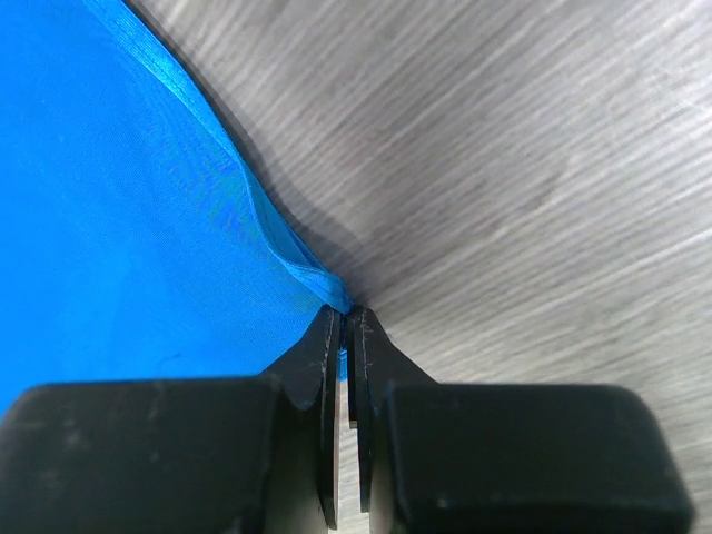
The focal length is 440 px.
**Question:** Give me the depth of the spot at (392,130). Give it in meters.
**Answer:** approx. 0.121 meters

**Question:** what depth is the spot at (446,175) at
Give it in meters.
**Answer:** approx. 0.122 meters

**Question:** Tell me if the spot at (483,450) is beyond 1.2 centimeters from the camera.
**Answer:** yes

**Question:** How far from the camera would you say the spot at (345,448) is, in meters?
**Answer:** approx. 0.189 meters

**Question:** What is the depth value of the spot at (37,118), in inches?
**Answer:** approx. 6.0 inches

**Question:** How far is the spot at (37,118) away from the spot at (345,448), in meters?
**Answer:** approx. 0.174 meters

